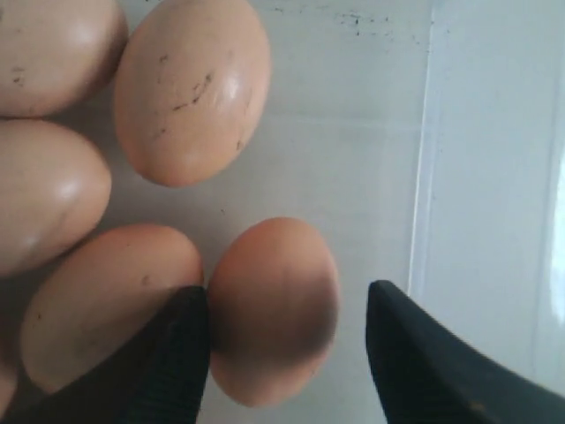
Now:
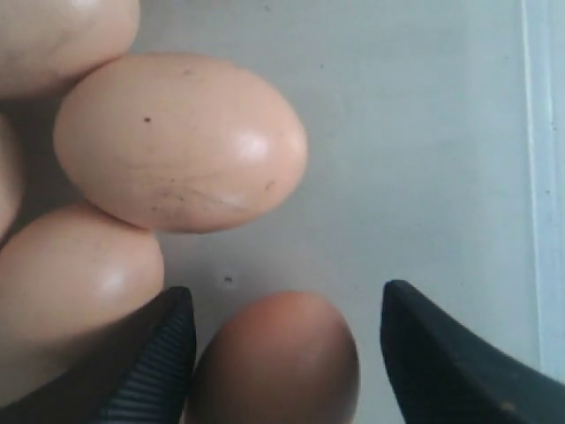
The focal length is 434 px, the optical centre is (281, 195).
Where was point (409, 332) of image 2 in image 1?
on the gripper
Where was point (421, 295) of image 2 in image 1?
on the gripper
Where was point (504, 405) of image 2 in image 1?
on the gripper
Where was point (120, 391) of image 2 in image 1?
on the gripper
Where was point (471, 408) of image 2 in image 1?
on the gripper
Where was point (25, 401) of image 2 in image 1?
on the gripper
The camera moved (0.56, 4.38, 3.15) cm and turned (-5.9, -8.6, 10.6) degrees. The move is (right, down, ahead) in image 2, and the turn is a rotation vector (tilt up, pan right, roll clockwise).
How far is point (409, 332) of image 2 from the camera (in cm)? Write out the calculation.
Same point in image 1: it moves with the camera, so can't triangulate
Depth by eye ≈ 9.8 cm
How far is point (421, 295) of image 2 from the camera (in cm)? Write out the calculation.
Same point in image 1: it moves with the camera, so can't triangulate
Depth by eye ≈ 10.6 cm
